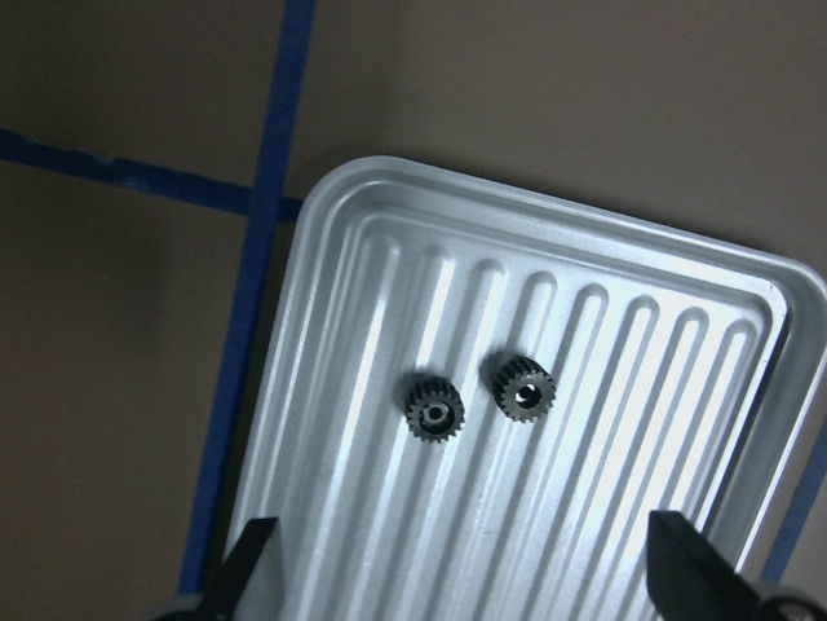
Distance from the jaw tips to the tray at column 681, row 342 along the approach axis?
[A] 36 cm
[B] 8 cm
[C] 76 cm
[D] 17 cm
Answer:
[B]
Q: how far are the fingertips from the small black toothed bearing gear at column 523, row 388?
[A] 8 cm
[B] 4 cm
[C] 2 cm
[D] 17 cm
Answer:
[A]
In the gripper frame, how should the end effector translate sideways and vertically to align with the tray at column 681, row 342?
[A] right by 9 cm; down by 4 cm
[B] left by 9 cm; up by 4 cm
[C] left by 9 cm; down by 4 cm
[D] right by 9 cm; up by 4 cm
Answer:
[D]
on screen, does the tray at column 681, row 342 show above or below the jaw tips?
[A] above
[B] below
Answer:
[A]
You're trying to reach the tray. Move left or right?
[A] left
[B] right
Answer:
[B]
